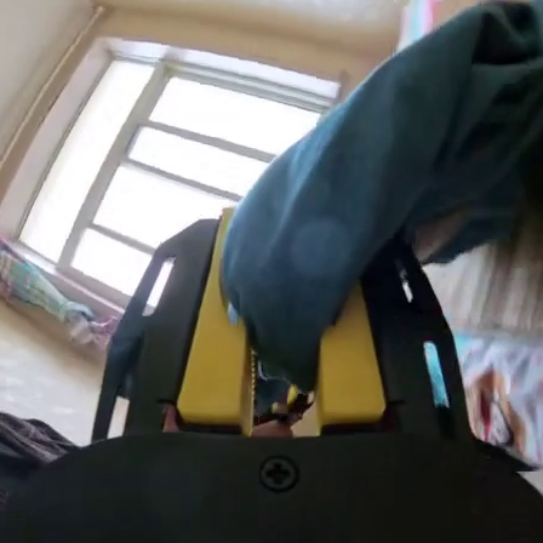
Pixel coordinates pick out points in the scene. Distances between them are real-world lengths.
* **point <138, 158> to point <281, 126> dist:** 3.3 ft
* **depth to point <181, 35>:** 6.6 ft
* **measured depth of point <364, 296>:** 0.3 ft
